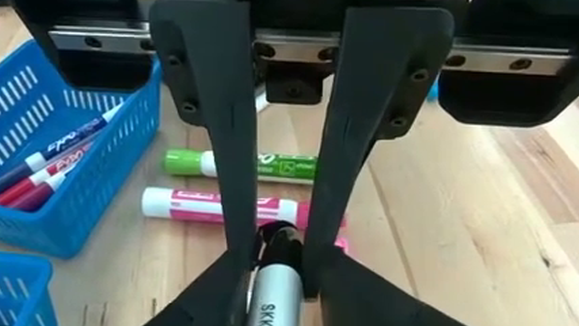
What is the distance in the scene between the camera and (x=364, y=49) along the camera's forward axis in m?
0.124

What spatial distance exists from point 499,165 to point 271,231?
0.751ft

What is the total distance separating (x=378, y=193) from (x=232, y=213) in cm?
18.2

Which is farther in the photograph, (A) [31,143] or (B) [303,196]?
(A) [31,143]

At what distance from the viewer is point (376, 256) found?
0.824ft

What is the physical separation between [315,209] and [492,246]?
180 mm

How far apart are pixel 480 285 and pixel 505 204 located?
0.213ft

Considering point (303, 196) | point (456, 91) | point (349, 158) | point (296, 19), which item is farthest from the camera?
point (303, 196)

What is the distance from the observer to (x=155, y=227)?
0.857 ft

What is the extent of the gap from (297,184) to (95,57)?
156 millimetres

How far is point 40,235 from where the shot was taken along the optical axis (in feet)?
0.685

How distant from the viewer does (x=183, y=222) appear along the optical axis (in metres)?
0.264

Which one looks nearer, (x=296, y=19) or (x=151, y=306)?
(x=296, y=19)

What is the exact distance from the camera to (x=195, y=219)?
0.258 metres

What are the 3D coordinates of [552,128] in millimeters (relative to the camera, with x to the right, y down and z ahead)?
(187, -24, 334)

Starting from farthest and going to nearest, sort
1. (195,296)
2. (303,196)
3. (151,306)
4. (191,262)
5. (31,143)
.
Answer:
(31,143)
(303,196)
(191,262)
(151,306)
(195,296)

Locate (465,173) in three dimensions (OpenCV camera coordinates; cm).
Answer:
(11.4, 0.7, 30.0)

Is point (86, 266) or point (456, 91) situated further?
point (86, 266)

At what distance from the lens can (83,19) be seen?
0.484 ft

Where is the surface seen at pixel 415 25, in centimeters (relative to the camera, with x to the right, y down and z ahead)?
(3.3, -3.6, 12.2)

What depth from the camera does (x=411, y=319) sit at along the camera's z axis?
7.0 cm

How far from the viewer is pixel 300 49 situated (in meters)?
0.150

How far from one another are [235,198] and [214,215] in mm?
142
